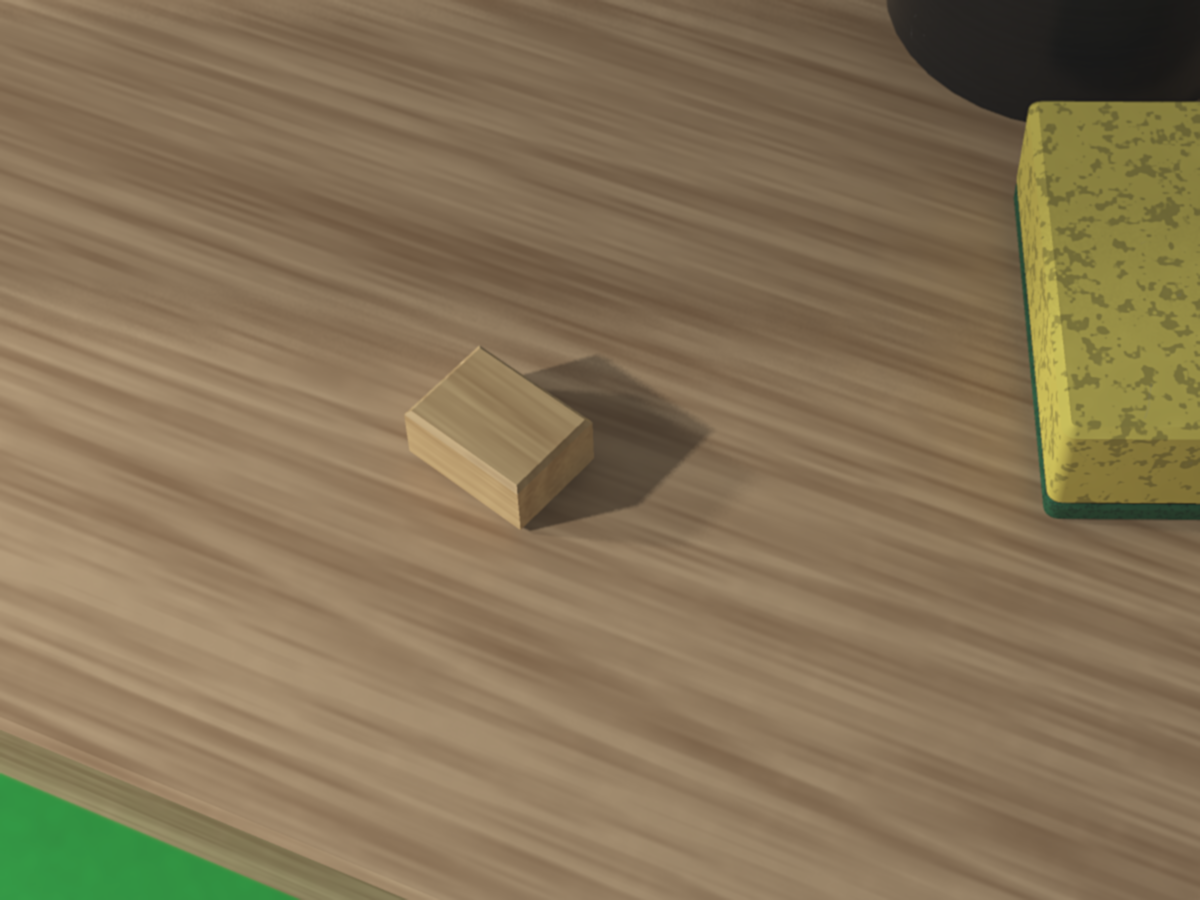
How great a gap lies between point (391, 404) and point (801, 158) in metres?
0.13

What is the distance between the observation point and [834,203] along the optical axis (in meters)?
0.63

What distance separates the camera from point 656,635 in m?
0.56

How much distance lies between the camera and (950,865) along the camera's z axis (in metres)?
0.53

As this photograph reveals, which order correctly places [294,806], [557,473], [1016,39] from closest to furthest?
[294,806] < [557,473] < [1016,39]

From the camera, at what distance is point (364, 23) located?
0.68 metres

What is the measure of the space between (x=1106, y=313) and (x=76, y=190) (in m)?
0.27

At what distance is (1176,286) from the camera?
57.1 centimetres

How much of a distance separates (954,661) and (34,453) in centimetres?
22.4

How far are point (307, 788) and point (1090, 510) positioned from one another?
0.625 ft

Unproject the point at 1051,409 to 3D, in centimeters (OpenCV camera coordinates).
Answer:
(10.4, -0.9, 56.6)

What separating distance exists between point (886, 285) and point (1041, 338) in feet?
0.17

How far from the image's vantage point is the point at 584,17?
67.4 centimetres

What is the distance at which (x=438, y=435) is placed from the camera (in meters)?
0.57

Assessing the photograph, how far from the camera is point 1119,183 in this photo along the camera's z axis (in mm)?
590

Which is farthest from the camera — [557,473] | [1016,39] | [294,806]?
[1016,39]

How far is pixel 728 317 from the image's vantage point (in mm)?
614

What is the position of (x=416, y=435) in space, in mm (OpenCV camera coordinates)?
(-43, -3, 582)

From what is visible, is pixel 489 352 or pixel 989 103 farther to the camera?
pixel 989 103

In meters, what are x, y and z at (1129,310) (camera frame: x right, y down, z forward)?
(0.122, -0.032, 0.568)

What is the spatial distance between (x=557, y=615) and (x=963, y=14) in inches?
7.59
